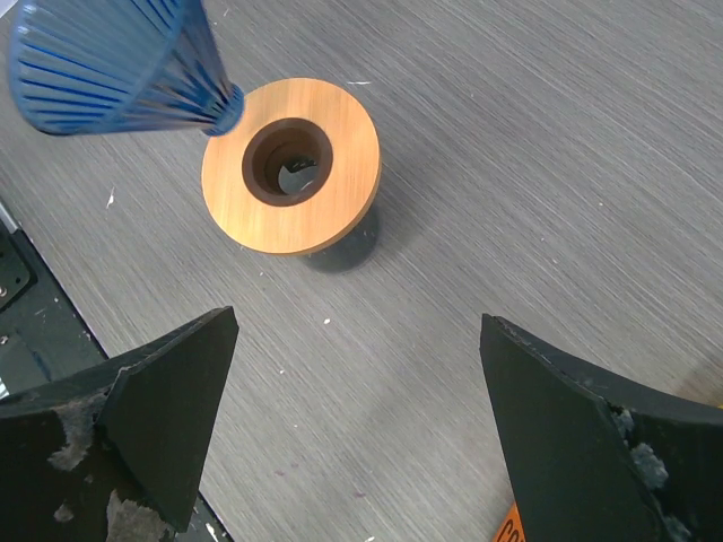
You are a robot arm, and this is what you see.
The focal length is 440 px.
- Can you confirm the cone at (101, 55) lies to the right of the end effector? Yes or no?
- no
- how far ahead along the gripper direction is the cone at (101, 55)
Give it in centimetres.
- 9.4 centimetres along the approach axis.
